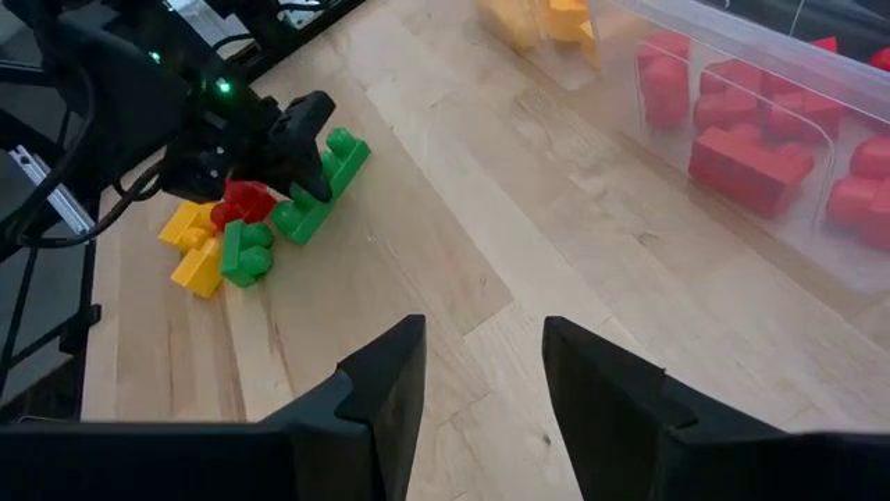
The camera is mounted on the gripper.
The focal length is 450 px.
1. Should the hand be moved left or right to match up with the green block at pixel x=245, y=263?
Left.
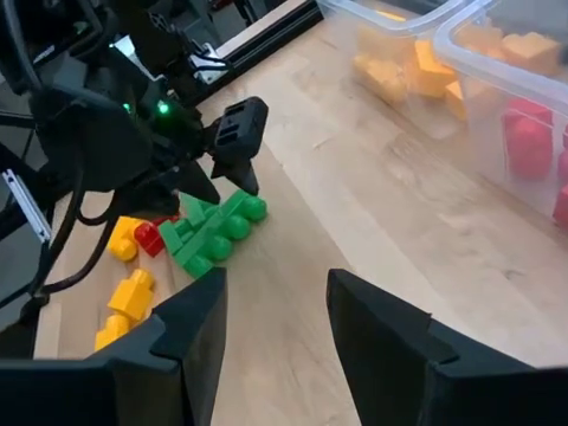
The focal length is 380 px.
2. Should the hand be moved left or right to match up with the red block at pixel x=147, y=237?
Left.
